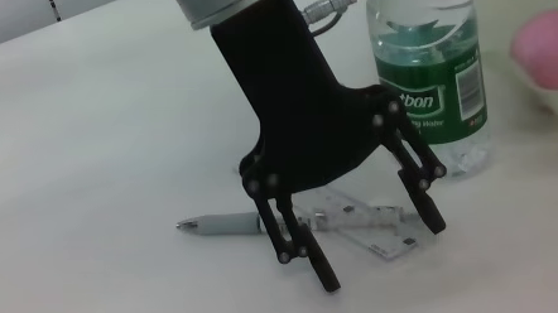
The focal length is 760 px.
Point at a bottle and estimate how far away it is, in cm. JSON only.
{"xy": [422, 19], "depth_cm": 41.6}
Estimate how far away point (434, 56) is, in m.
0.420
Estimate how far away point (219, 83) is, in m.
0.651
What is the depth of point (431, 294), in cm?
38.6
